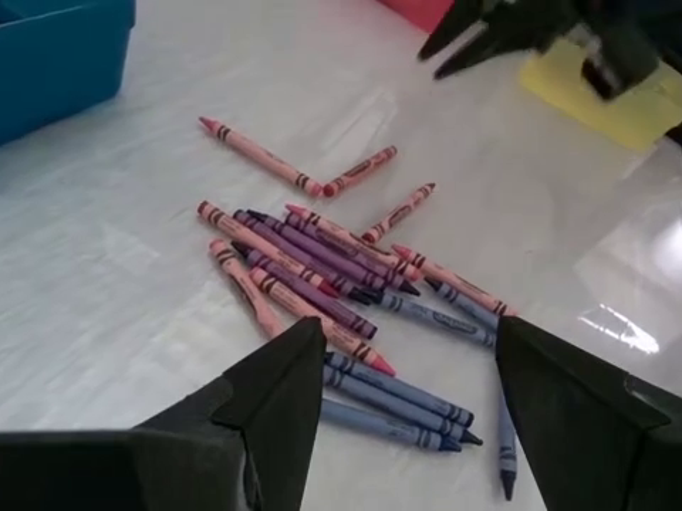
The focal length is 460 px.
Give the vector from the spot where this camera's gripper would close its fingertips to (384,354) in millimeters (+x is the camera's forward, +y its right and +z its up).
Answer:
(141, 7, -33)

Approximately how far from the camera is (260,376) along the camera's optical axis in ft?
0.25

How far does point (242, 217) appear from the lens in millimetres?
270

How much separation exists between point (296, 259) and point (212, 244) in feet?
0.15

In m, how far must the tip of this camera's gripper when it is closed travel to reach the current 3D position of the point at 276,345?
0.04

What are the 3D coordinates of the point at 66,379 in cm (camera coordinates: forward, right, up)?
(19.2, -11.2, -5.1)

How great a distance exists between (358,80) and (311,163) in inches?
5.62

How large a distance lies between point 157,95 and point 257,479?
12.05 inches

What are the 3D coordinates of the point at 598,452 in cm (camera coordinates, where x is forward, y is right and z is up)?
(6.4, 3.7, -2.9)

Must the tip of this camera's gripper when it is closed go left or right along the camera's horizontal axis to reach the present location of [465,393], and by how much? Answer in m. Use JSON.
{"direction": "right", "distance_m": 0.053}

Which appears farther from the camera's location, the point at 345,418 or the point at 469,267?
the point at 469,267

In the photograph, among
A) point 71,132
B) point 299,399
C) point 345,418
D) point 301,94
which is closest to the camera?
point 299,399

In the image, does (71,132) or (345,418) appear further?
(71,132)

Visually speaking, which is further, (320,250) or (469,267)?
(469,267)

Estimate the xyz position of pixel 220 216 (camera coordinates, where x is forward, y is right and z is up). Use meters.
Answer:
(0.264, -0.067, 0.022)

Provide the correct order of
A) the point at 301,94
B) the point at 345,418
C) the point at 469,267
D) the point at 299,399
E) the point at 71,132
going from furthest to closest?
the point at 301,94 → the point at 469,267 → the point at 71,132 → the point at 345,418 → the point at 299,399

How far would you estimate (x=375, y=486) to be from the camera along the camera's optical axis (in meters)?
0.20

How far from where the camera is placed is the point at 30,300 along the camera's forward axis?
0.21 meters

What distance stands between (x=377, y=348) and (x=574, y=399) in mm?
183

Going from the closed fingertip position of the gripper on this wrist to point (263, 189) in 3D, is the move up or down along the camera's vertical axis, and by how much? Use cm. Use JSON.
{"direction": "up", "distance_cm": 6.3}

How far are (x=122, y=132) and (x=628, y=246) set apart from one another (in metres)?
0.42

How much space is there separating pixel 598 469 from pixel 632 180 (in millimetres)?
526

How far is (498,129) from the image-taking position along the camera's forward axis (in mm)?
458

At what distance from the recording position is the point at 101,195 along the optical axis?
0.25 m

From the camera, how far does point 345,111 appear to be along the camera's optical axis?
0.39 metres

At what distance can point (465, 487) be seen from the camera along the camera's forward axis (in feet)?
0.71

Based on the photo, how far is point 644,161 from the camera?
53.4 cm
